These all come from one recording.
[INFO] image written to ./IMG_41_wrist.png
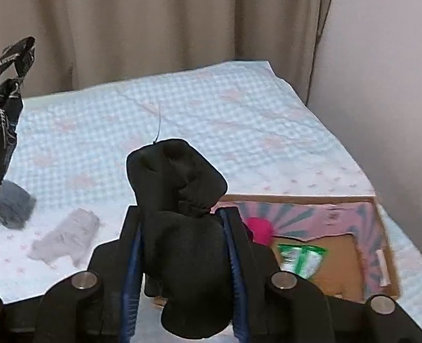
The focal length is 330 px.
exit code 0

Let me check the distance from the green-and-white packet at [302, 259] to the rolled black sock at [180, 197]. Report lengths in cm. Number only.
37.9
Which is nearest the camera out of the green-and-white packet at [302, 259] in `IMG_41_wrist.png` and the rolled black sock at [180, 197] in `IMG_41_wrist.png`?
rolled black sock
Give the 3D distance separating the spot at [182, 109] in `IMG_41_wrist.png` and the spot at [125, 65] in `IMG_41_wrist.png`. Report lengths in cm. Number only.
29.2
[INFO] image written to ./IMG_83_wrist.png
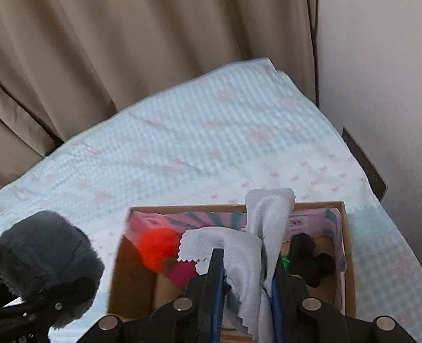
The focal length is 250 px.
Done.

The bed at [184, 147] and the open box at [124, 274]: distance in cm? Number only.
31.5
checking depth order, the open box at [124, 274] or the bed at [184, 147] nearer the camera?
open box
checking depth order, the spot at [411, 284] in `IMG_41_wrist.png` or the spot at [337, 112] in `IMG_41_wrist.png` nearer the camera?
spot at [411, 284] in `IMG_41_wrist.png`
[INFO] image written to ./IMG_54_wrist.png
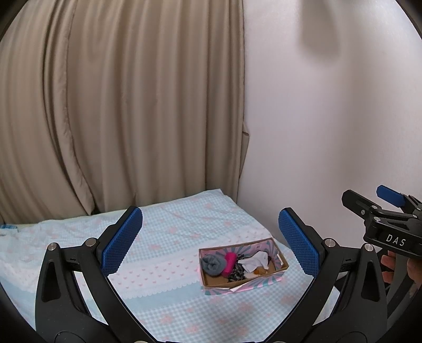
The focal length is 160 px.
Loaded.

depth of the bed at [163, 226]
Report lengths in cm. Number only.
76.1
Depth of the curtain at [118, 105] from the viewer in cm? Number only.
73.0
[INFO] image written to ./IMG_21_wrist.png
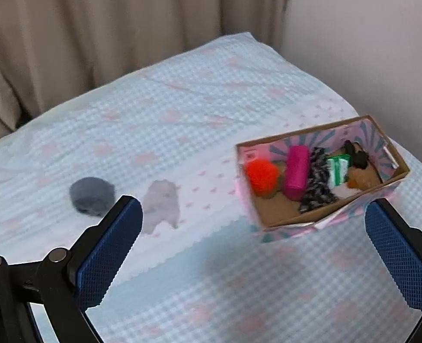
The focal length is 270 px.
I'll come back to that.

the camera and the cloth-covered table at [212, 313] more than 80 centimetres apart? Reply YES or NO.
NO
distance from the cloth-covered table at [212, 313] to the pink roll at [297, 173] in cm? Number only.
30.4
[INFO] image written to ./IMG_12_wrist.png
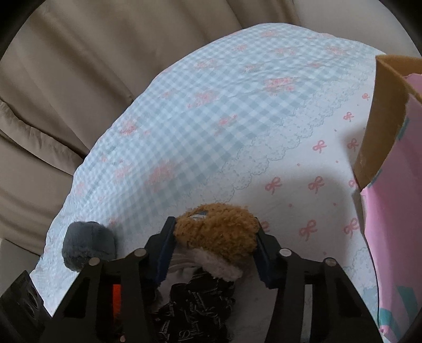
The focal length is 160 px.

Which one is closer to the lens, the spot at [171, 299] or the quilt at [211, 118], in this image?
spot at [171, 299]
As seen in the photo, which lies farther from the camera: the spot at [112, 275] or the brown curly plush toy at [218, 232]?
brown curly plush toy at [218, 232]
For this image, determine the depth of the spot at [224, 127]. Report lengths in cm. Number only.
19.1
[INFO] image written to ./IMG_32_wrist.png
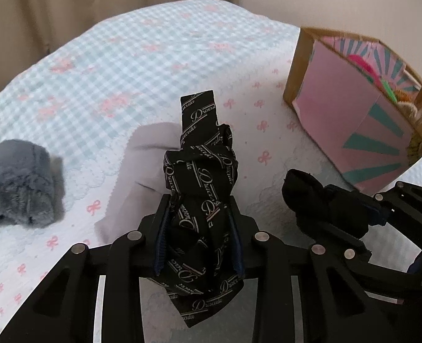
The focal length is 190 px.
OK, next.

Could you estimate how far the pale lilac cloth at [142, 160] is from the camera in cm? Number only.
16.9
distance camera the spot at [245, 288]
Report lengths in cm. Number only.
12.3
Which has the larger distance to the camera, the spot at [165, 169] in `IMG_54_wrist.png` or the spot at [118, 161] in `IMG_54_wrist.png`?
spot at [165, 169] in `IMG_54_wrist.png`
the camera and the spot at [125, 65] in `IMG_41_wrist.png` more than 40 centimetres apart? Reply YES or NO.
YES
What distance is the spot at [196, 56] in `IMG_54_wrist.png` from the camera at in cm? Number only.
79.6
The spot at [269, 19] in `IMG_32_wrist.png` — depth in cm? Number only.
40.6
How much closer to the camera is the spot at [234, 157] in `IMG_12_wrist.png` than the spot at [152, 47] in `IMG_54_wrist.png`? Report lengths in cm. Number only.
50.7
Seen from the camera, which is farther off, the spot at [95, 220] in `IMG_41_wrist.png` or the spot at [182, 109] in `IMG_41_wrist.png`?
spot at [182, 109] in `IMG_41_wrist.png`
